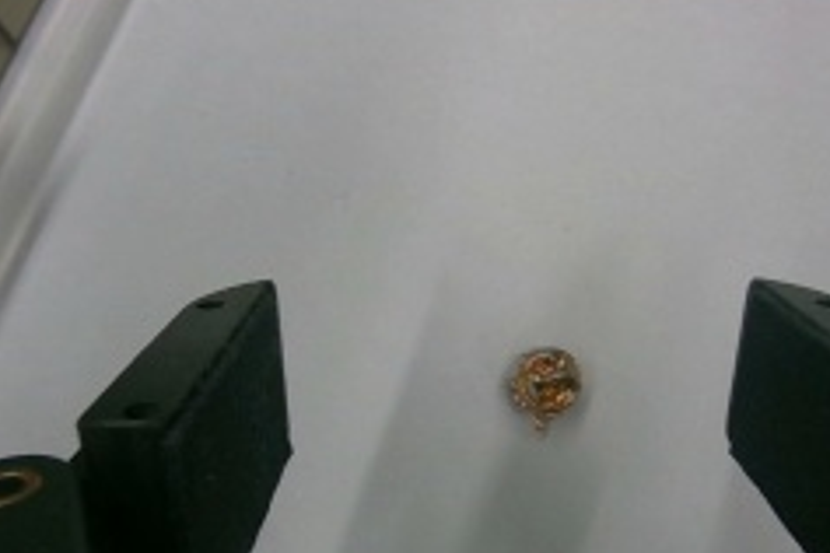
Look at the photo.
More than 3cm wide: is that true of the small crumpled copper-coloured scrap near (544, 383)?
No
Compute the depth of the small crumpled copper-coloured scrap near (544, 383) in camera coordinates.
14.0cm
